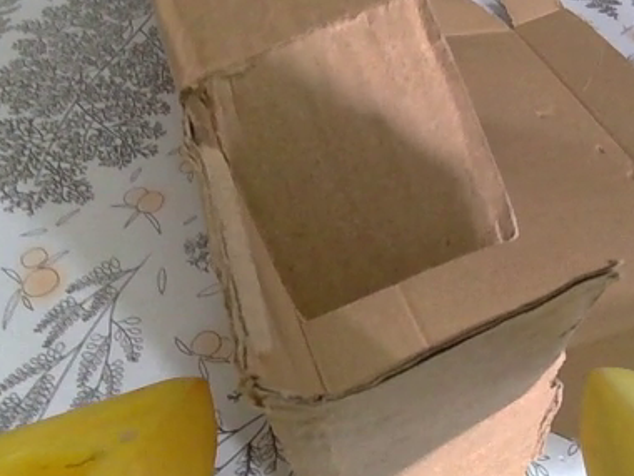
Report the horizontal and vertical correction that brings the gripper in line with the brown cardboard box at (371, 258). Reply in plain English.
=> 0.2 inches left and 0.6 inches up.
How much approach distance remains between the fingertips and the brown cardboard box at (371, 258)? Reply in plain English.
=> Approximately 0.6 inches.
